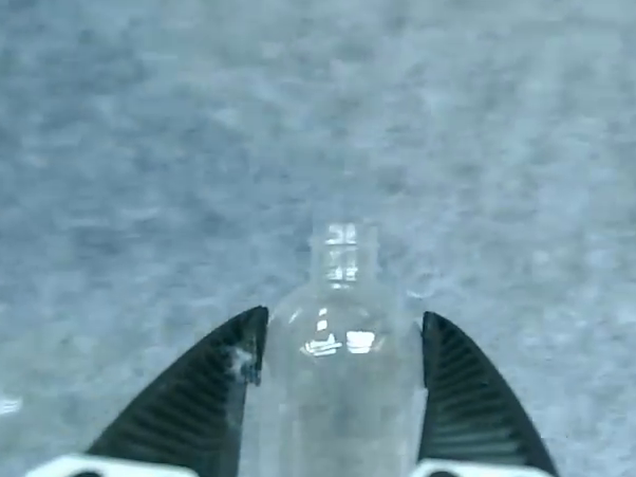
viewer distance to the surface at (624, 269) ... 0.133 m.
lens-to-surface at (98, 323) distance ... 0.140 m.
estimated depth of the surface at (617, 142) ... 0.123 m.
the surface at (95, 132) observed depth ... 0.124 m.
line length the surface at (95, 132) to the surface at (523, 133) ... 0.110 m.
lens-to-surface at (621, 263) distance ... 0.133 m.
